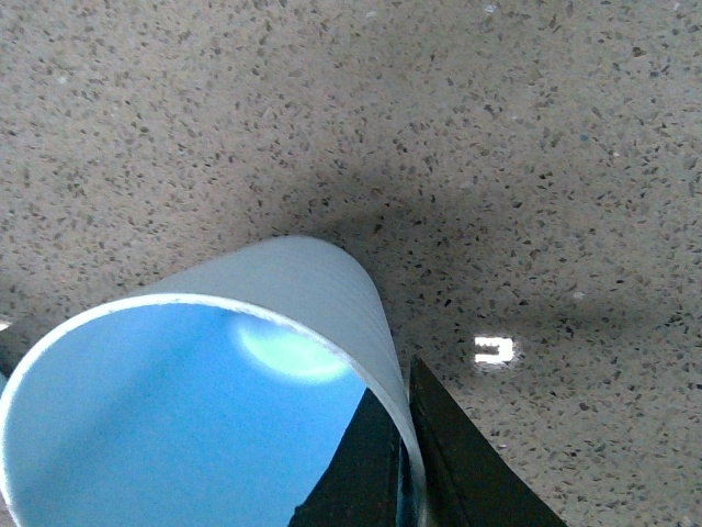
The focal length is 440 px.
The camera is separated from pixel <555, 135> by 0.138 metres.
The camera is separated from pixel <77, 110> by 0.158 metres.
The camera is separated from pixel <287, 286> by 0.080 metres.
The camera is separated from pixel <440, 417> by 0.077 metres.
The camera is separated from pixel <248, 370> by 0.153 metres.
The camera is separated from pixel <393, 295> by 0.151 metres.
